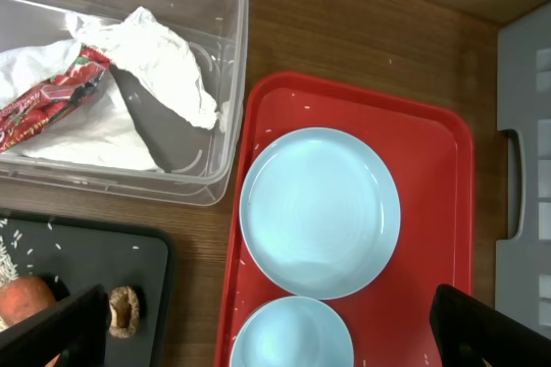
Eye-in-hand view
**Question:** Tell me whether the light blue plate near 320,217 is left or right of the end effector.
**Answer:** Right.

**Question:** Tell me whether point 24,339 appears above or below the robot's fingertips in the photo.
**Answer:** Below.

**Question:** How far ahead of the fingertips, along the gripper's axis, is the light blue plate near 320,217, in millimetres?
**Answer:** 248 mm.

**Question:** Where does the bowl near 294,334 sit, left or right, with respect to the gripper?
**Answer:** Right.

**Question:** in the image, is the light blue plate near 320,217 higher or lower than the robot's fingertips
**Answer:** Higher.

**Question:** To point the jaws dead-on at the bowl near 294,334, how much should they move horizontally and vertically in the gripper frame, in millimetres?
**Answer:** Right by 22 mm, down by 219 mm.

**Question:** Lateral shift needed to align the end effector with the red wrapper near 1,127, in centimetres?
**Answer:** Left by 23.0 cm.

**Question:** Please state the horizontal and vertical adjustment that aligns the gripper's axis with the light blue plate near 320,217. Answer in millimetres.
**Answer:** Right by 54 mm, down by 125 mm.

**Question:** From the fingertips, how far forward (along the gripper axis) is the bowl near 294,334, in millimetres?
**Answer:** 168 mm.

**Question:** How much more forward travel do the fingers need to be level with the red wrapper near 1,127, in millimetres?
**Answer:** 199 mm.

